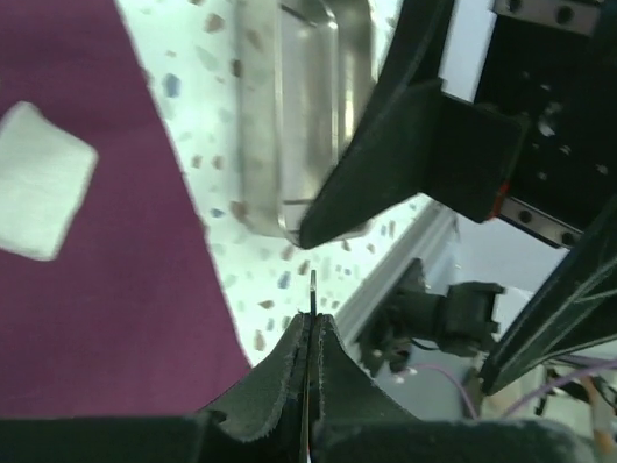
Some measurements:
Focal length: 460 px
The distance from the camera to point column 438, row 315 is 22in.
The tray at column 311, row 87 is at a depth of 17in.
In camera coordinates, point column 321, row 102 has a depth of 18in.
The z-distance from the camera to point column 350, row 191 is 7in.
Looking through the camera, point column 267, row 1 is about 13in away.
